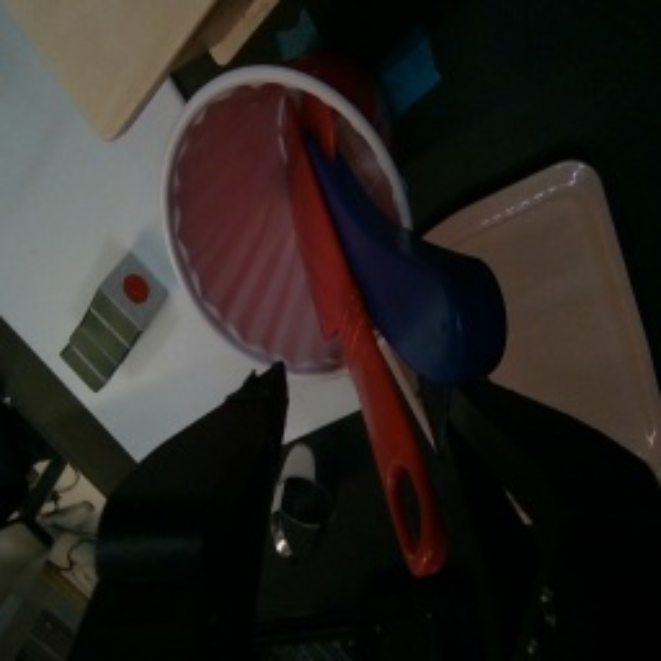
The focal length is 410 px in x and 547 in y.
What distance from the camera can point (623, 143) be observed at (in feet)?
0.689

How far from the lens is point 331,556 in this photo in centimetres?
45.1

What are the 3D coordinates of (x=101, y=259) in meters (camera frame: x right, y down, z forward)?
(-0.189, -0.044, 0.327)

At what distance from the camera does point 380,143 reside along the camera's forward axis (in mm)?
121

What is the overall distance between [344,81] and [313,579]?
44.0 centimetres

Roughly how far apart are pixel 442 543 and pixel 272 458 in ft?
0.175

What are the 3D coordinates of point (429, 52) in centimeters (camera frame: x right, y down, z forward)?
(5.0, -10.8, 20.8)

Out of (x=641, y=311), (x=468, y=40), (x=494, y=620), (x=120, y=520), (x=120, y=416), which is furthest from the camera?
(x=120, y=416)

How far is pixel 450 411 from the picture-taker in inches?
4.55

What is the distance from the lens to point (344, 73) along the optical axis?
0.167 metres

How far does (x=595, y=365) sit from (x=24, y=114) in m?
0.414

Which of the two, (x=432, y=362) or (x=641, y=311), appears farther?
(x=641, y=311)

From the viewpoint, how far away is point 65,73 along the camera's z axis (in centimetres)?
13.4

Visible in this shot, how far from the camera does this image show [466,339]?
9.0cm

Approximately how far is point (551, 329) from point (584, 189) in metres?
0.073

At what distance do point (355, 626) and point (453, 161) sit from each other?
407 millimetres

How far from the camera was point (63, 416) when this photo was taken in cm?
44.6

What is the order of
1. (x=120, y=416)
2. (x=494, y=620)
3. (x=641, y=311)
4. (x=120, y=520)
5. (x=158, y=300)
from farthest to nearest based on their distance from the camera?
(x=120, y=416)
(x=158, y=300)
(x=641, y=311)
(x=494, y=620)
(x=120, y=520)

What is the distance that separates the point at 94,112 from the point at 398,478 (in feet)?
0.445

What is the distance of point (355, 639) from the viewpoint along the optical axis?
47.7 centimetres

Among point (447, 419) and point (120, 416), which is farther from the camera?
point (120, 416)

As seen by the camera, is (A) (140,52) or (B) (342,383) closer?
(A) (140,52)

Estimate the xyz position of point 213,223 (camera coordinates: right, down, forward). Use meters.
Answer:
(-0.053, -0.036, 0.178)
